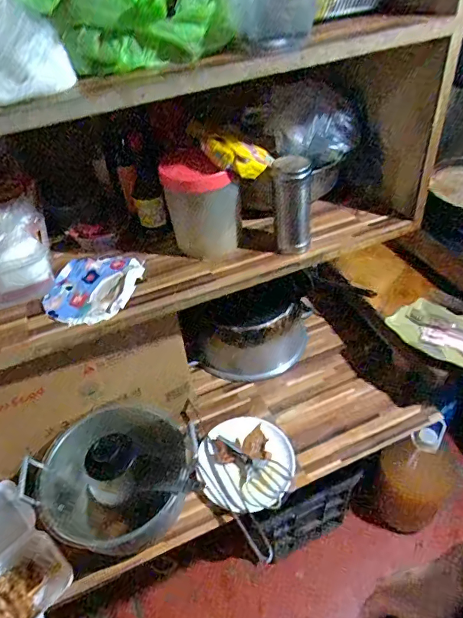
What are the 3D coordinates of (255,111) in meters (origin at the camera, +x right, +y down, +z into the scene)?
(0.041, -0.338, 0.734)

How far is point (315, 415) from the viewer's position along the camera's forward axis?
3.186ft

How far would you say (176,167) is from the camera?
66.9 cm

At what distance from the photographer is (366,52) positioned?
563 mm

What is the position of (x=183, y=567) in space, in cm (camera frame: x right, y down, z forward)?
(-14.0, 76.1, 126.3)

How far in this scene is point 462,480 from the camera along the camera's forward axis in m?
1.32

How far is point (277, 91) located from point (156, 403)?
2.077 ft

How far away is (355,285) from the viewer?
1.07 metres

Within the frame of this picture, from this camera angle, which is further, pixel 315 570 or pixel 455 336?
pixel 315 570

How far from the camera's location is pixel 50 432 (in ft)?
2.66

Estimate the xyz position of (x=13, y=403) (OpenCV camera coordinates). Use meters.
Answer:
(-0.379, 0.163, 0.744)

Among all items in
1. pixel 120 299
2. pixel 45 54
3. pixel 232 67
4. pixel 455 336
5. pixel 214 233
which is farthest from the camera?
pixel 455 336

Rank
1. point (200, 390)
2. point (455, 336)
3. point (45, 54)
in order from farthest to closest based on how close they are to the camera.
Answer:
point (200, 390)
point (455, 336)
point (45, 54)

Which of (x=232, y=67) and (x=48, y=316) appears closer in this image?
(x=232, y=67)

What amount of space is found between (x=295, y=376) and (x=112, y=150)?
65.4 cm

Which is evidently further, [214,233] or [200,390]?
[200,390]

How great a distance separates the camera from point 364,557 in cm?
128.4

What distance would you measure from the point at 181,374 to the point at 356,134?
62.0 cm

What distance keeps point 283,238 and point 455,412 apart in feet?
2.94

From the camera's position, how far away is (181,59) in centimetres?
52.6

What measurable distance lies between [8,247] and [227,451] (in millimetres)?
574

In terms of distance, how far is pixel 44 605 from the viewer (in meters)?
0.73

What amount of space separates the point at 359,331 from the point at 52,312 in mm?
710
